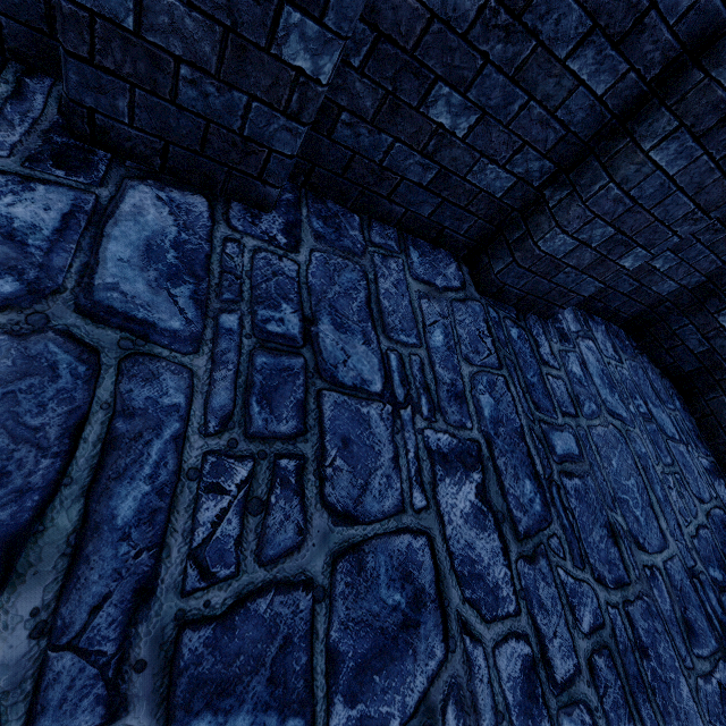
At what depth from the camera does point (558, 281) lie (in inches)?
118

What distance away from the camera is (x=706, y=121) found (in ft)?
6.33

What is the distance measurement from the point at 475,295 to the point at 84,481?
9.04ft

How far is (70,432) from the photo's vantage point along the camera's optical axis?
3.87 feet

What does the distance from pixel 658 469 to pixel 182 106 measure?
4.39 metres

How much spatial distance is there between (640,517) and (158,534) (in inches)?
127

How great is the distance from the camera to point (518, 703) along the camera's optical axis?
1.56 m

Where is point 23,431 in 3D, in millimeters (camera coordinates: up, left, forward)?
(-212, 1049, 1121)

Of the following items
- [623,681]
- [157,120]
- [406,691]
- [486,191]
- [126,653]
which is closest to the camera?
[126,653]

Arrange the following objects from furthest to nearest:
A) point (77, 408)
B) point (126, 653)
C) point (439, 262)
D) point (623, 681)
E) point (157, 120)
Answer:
point (439, 262) → point (623, 681) → point (157, 120) → point (77, 408) → point (126, 653)

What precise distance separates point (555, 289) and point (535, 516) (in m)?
1.91

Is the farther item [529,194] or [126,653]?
[529,194]

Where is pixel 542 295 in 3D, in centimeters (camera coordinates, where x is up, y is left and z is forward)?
(59, -156, 315)

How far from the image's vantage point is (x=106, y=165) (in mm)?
1719

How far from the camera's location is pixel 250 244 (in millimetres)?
1963

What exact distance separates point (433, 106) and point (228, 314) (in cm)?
166

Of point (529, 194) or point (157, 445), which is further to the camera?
point (529, 194)

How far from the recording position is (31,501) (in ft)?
3.47

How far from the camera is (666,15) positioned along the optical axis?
1.82m

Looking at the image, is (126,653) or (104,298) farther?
(104,298)

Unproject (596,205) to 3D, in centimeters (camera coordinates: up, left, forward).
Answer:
(102, -151, 235)

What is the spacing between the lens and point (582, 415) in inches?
118

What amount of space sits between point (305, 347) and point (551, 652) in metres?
1.92
